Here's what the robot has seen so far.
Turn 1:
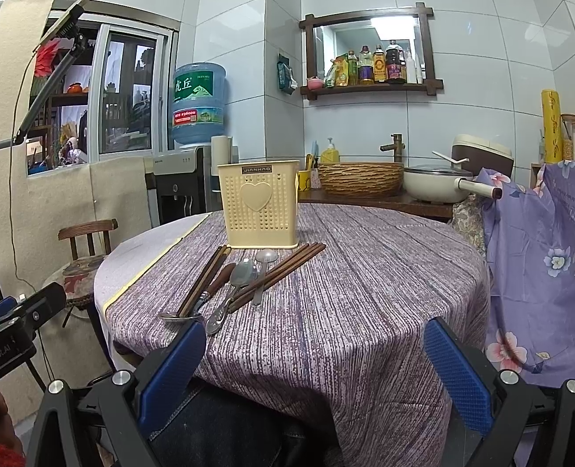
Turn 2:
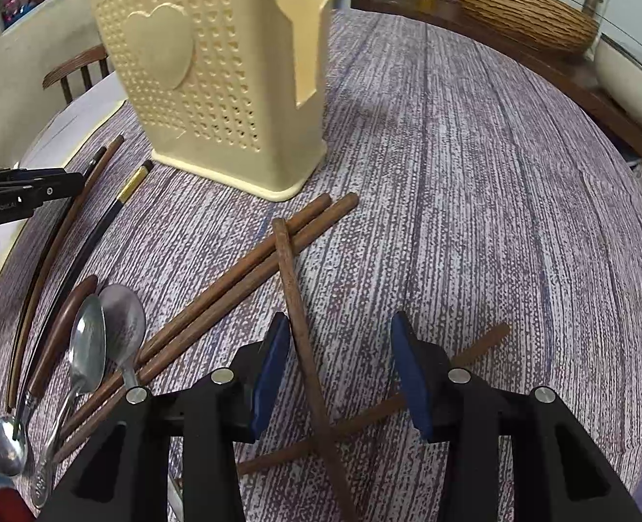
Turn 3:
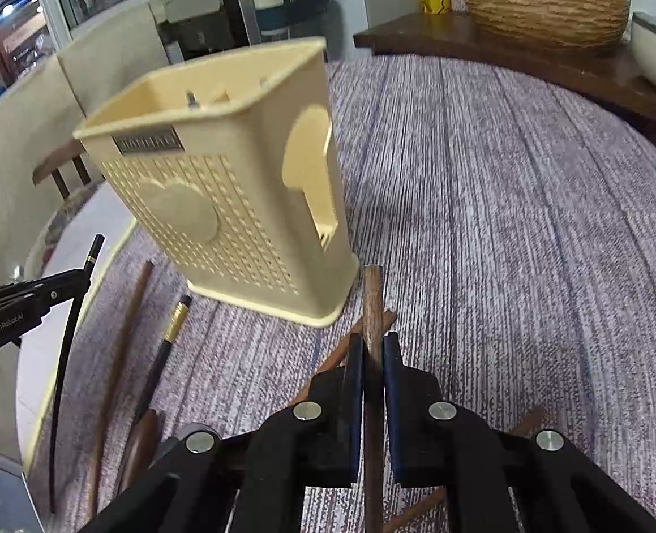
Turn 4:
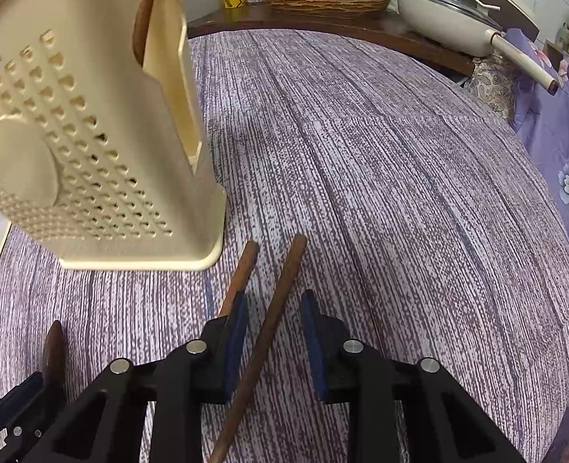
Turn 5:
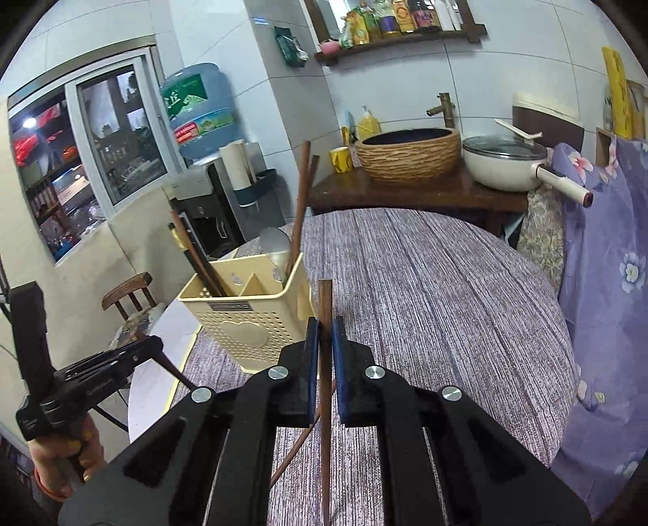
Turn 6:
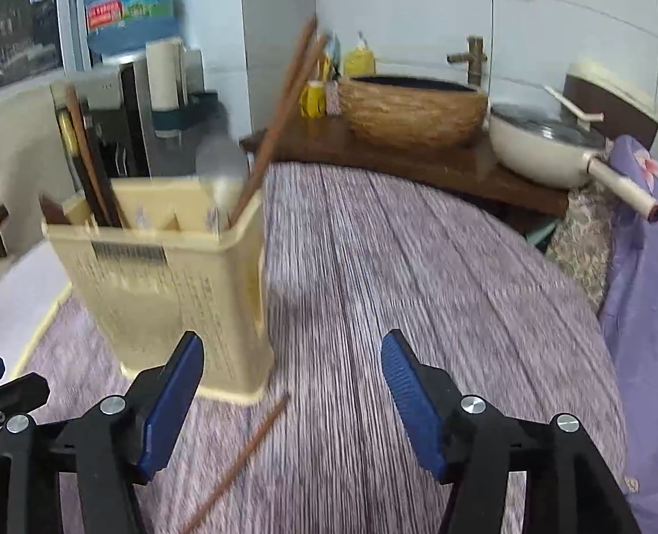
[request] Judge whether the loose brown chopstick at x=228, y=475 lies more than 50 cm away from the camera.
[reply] no
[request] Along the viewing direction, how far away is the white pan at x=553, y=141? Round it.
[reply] Looks like 52 cm.
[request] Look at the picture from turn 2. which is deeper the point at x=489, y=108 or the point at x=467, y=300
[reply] I'd go with the point at x=489, y=108.
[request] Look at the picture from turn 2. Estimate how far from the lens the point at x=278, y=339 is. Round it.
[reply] Close to 10 cm.
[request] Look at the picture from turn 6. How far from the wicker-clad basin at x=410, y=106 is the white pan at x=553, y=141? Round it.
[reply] They're about 30 cm apart.
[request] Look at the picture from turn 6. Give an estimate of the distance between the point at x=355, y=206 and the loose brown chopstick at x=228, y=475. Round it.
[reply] 41 cm
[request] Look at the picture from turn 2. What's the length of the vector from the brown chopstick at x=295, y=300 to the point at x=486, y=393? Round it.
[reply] I get 9 cm.
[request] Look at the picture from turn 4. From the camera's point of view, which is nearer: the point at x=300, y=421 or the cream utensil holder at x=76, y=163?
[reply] The cream utensil holder at x=76, y=163 sits closer.
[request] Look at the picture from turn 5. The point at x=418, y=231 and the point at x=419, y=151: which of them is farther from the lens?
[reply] The point at x=419, y=151 is the farther one.
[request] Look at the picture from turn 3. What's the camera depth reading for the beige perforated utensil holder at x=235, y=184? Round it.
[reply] Its depth is about 14 cm.
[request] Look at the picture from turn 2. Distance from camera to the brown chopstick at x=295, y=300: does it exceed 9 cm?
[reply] yes
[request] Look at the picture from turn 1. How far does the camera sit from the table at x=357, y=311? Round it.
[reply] It's about 27 cm away.
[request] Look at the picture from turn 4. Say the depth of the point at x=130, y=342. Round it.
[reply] Depth: 11 cm.
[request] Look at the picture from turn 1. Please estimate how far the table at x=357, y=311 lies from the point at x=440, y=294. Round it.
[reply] Straight line: 11 cm.
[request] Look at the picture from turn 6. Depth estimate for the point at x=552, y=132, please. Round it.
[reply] Somewhere near 53 cm.
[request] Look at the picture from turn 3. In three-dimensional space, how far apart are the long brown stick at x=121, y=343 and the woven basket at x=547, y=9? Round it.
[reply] That's roughly 75 cm.
